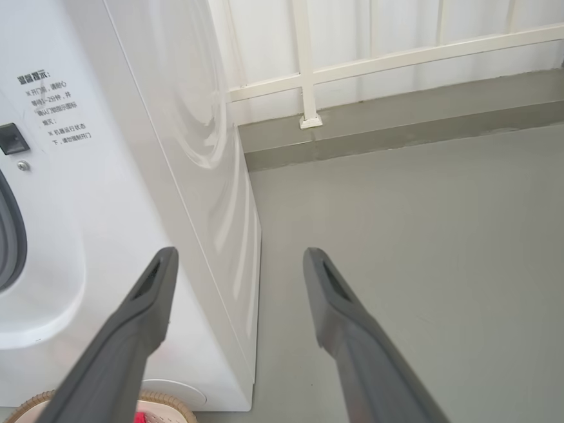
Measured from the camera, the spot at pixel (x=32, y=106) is 7.0 inches away.
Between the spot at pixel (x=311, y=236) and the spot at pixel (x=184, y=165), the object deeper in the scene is the spot at pixel (x=311, y=236).
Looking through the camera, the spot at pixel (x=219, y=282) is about 14.8 inches away.
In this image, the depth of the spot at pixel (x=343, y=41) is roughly 38.7 inches.
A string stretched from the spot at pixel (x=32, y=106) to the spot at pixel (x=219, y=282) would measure 10.5 inches.
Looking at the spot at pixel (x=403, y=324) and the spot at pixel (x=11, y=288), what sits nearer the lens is the spot at pixel (x=11, y=288).
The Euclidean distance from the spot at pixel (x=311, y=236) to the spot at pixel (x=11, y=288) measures 23.4 inches.
